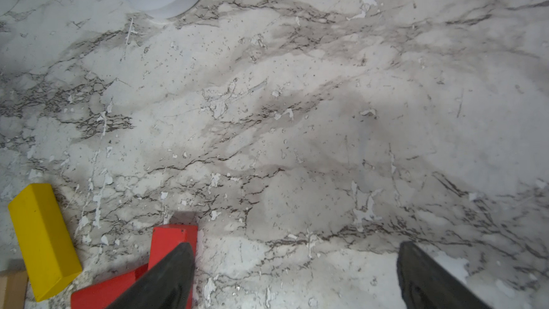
Operator: If I'm looking through this camera, how far away is the yellow bar located at (x=52, y=262) (centimetres)?
Robot: about 17.1cm
Operator: What is the lateral distance, with direction, from the gripper tips to the yellow bar located at (x=52, y=262) (centimetres)?
Robot: left 19.3cm
